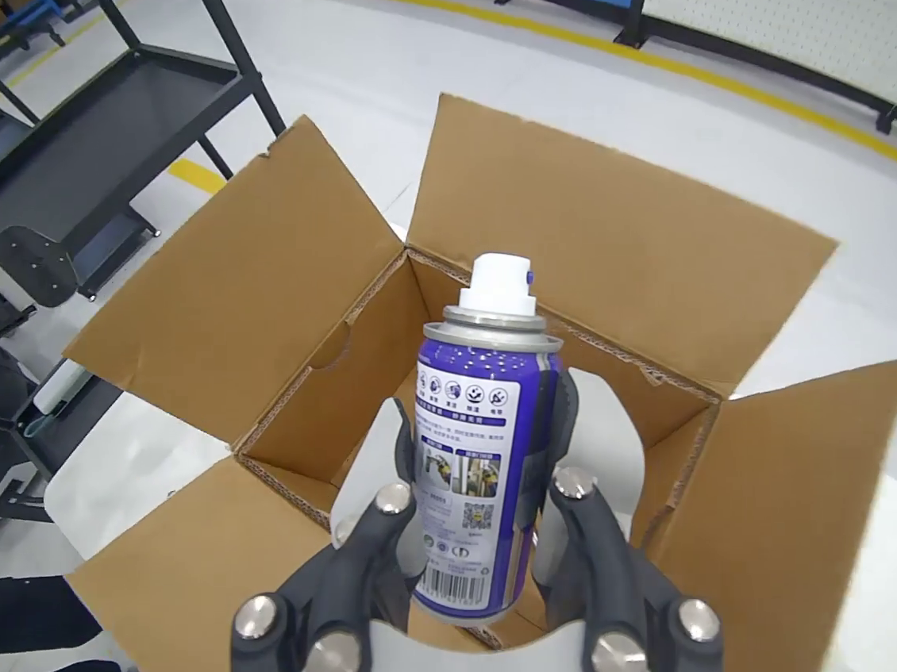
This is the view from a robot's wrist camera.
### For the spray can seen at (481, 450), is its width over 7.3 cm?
Nope.

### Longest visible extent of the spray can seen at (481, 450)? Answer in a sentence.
At full length, the spray can seen at (481, 450) measures close to 11.0 cm.

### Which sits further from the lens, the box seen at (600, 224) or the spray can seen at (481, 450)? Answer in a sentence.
Measured from the camera, the farther of the spray can seen at (481, 450) and the box seen at (600, 224) is the box.

